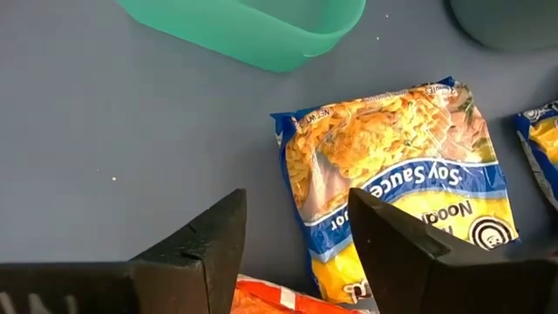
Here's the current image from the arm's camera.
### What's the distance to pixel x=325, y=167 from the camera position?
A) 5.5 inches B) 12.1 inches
A)

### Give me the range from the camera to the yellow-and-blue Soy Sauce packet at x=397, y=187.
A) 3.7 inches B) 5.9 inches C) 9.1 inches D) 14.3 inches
B)

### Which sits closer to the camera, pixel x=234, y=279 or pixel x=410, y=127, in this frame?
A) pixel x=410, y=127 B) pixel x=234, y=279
B)

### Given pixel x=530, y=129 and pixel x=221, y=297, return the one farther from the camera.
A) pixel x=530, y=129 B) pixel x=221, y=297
A)

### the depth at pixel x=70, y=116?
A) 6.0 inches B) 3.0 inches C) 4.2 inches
A)

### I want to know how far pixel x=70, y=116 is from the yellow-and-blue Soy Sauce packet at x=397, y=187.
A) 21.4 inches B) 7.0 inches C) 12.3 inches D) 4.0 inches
B)

